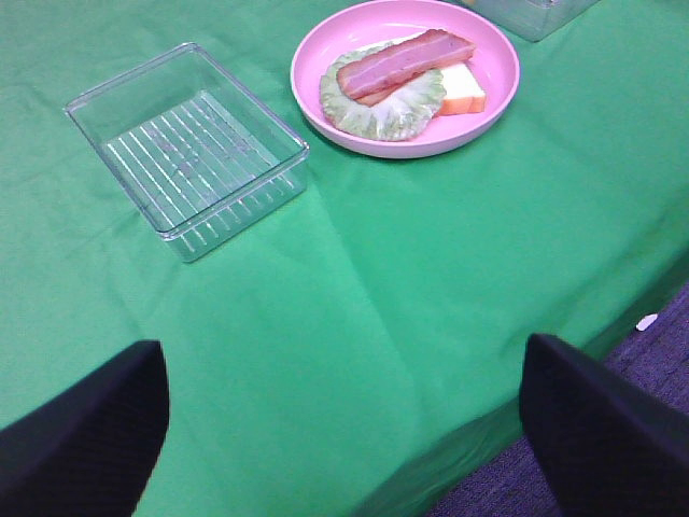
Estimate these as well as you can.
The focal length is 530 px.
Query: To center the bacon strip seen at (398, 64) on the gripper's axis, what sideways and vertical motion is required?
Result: Right by 5.7 centimeters, up by 4.5 centimeters
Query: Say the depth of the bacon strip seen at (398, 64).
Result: 49.0 centimeters
